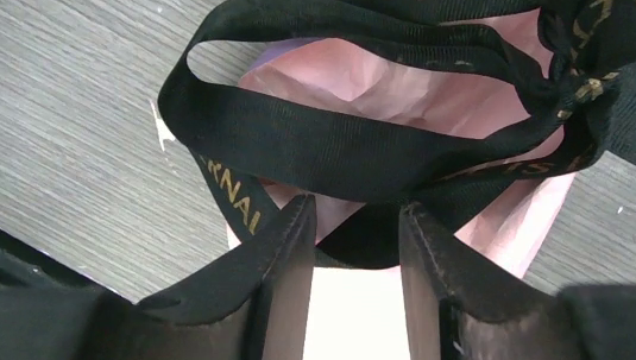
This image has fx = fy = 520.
[INFO] distance camera to the spot at pixel column 184, row 206: 25.0 cm
[INFO] farther target (the spot at pixel column 628, row 251, the spot at pixel column 421, row 16): the spot at pixel column 628, row 251
[INFO] the spot at pixel column 542, row 126 vs the spot at pixel column 131, row 191 closest: the spot at pixel column 542, row 126
[INFO] estimated depth of the spot at pixel column 61, row 24: 22.8 cm
[INFO] 3D distance between the spot at pixel column 131, row 191 and the spot at pixel column 633, row 197: 22.3 cm
[INFO] the spot at pixel column 633, row 197 depth: 19.7 cm
[INFO] Euclidean distance the spot at pixel column 61, row 24 to the spot at pixel column 421, row 16: 17.1 cm
